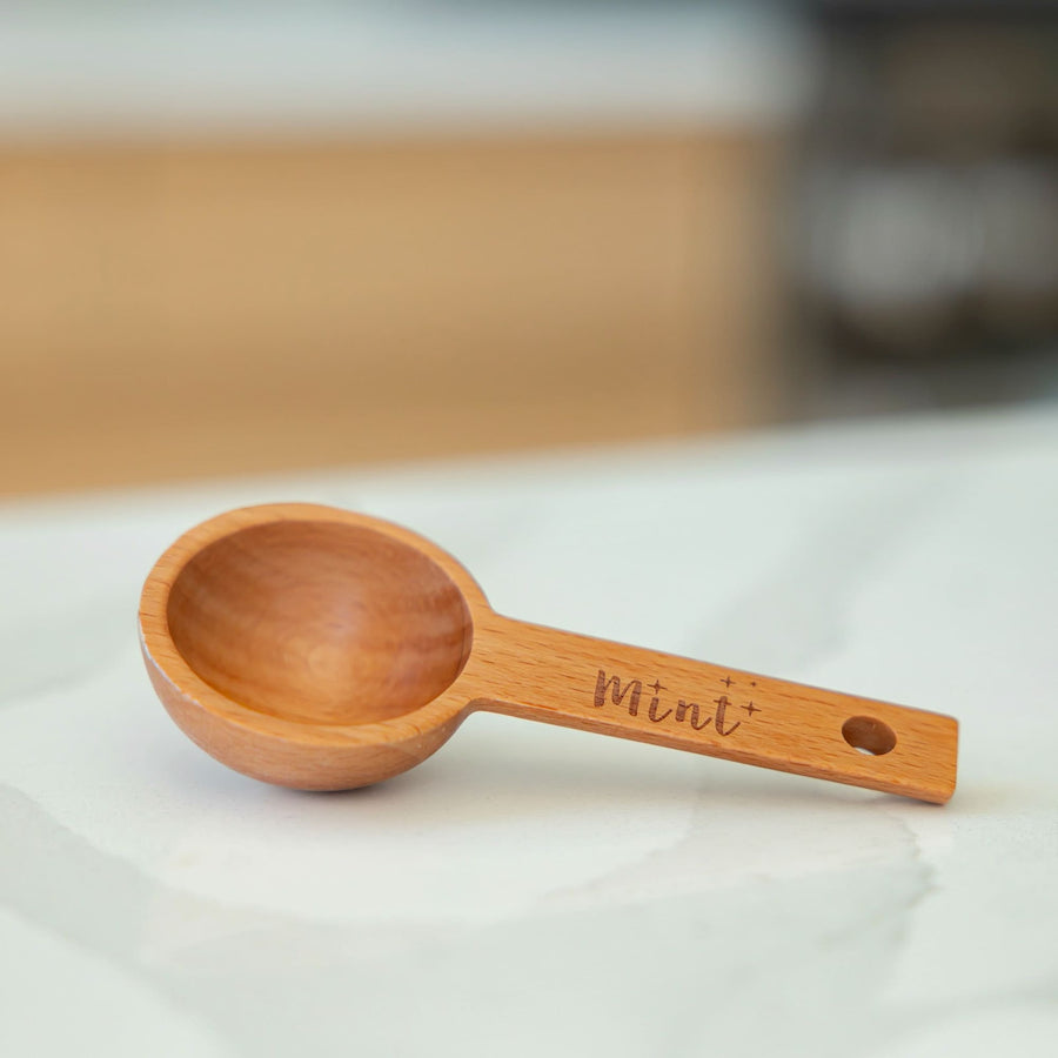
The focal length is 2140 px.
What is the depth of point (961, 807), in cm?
27.3
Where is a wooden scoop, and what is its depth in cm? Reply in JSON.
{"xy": [434, 656], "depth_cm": 27.8}
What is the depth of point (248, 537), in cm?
28.2
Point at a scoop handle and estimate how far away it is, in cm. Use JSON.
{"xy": [710, 711], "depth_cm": 26.8}
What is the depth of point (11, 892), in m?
0.248
